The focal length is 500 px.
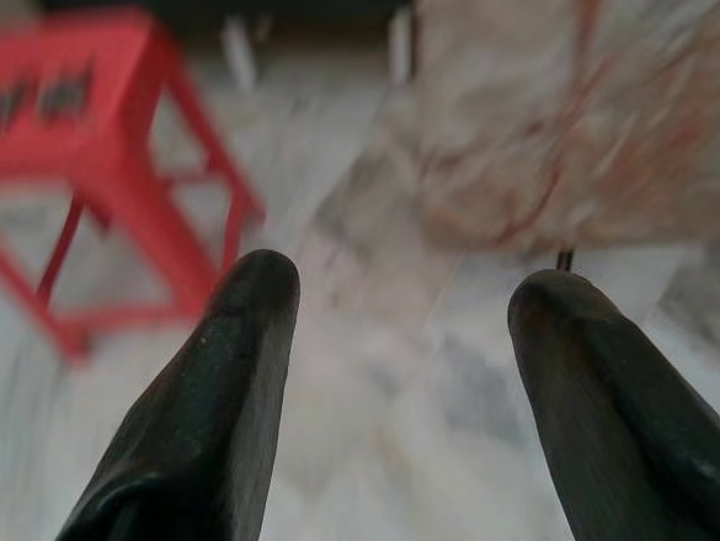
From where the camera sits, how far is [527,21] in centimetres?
40.5

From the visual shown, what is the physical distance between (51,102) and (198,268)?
10.50 inches

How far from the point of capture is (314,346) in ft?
2.76

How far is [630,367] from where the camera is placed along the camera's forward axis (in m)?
0.07

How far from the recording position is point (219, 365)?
0.06 m

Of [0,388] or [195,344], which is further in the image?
[0,388]

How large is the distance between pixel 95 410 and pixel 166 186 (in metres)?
0.42

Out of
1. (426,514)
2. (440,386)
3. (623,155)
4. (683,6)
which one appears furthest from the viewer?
(440,386)

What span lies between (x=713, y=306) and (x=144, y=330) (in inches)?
37.91

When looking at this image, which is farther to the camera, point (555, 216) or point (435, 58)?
point (555, 216)

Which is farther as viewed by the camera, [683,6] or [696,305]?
[696,305]

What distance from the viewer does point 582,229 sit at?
0.59 m

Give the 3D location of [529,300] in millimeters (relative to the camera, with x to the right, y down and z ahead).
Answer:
(33, 6, 96)

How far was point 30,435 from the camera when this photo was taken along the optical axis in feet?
2.63

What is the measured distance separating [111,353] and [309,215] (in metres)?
0.43

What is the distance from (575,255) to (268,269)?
0.89 m

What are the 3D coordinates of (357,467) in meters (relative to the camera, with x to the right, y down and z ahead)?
(-0.003, 0.288, 0.730)

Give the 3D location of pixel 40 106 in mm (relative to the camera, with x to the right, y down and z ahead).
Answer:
(-345, -177, 543)

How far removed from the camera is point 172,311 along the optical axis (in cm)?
77.0

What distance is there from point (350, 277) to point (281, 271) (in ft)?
2.64

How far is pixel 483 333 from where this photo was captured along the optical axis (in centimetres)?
82.0

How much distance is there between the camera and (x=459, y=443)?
734 mm

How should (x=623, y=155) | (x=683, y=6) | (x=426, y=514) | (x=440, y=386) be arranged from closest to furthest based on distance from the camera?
1. (x=683, y=6)
2. (x=623, y=155)
3. (x=426, y=514)
4. (x=440, y=386)
